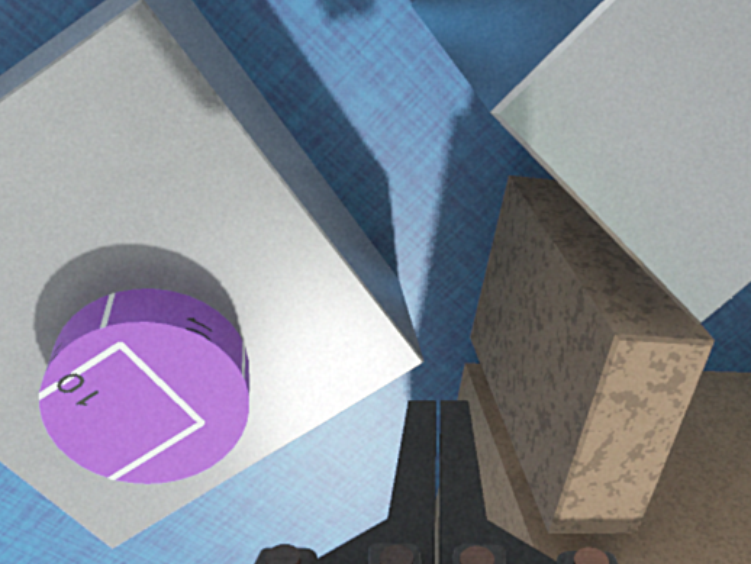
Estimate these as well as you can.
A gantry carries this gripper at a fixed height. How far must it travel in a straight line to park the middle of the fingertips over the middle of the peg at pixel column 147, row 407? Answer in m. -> 0.055
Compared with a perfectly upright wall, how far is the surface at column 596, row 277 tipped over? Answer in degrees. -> 0
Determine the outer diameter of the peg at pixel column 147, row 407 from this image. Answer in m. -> 0.040
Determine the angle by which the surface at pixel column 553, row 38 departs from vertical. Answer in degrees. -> 0
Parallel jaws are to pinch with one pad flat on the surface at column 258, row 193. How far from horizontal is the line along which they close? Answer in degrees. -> 90
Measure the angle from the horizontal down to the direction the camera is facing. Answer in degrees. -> 60
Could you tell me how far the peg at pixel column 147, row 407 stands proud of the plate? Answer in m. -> 0.013
